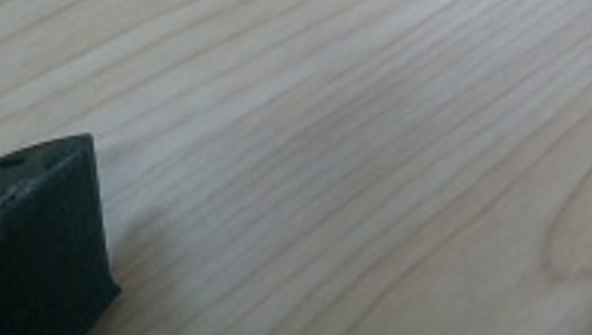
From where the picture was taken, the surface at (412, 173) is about 10.4 centimetres away.
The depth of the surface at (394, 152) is 10.6 centimetres.
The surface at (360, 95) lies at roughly 11.0 centimetres from the camera.
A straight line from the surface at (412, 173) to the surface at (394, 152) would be 0.5 centimetres long.
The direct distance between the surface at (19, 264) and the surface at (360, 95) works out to 5.9 centimetres.
